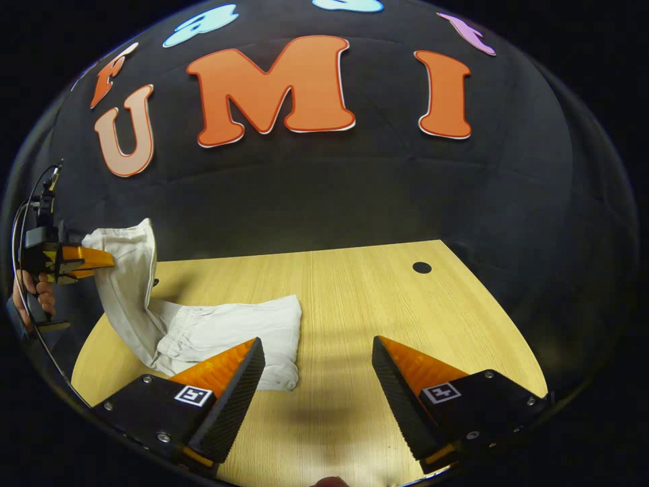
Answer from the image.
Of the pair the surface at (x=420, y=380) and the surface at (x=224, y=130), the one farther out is the surface at (x=224, y=130).
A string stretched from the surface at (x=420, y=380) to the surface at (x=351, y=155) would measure 18 in.
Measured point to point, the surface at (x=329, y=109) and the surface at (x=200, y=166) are 13 in apart.
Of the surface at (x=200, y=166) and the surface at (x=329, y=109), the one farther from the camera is the surface at (x=200, y=166).
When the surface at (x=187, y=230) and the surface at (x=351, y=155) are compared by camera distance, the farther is the surface at (x=187, y=230).
